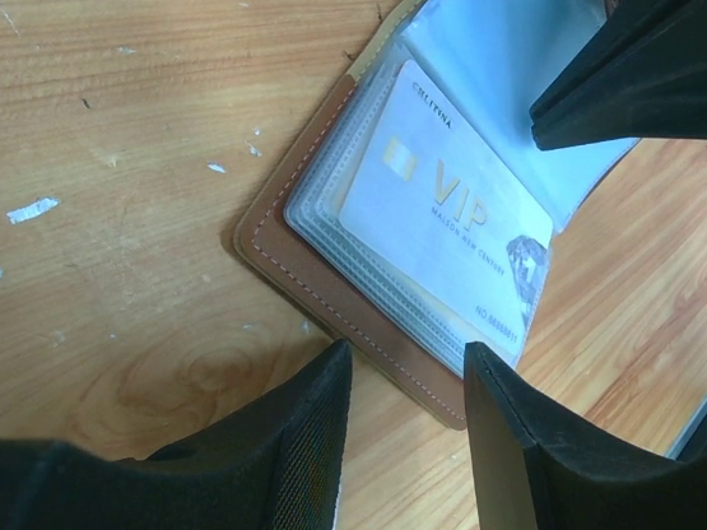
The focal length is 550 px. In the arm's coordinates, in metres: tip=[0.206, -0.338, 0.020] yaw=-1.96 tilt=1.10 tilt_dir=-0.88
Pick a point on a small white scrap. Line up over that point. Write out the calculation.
Small white scrap: pixel (29, 212)
Going straight down, the gripper lands at: (378, 350)
Gap right in the image ~ -0.084 m
Gap up in the image ~ 0.029 m
Image right, in the arm's axes = (cos(yaw), sin(yaw)) = (cos(-1.96), sin(-1.96)) = (-0.379, -0.925)
Image up, in the arm's axes = (-sin(yaw), cos(yaw)) = (0.925, -0.379)
Move = gap right * image right + gap up * image up = -0.084 * (-0.379, -0.925) + 0.029 * (0.925, -0.379) = (0.059, 0.067) m
Target = tip + move = (0.206, -0.338) + (0.059, 0.067) = (0.265, -0.271) m
Distance to move = sqrt(0.059**2 + 0.067**2) = 0.089 m
Lined up already (within 0.02 m)? 0.089 >= 0.02, so no
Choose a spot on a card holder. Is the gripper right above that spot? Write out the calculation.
Card holder: pixel (492, 29)
Going straight down, the gripper lands at: (378, 350)
Gap right in the image ~ 0.030 m
Gap up in the image ~ 0.098 m
Image right, in the arm's axes = (cos(yaw), sin(yaw)) = (cos(-1.96), sin(-1.96)) = (-0.379, -0.925)
Image up, in the arm's axes = (-sin(yaw), cos(yaw)) = (0.925, -0.379)
Move = gap right * image right + gap up * image up = 0.030 * (-0.379, -0.925) + 0.098 * (0.925, -0.379) = (0.079, -0.065) m
Target = tip + move = (0.206, -0.338) + (0.079, -0.065) = (0.285, -0.403) m
Distance to move = sqrt(0.079**2 + (-0.065)**2) = 0.102 m
Lined up (within 0.02 m)? 0.102 >= 0.02, so no
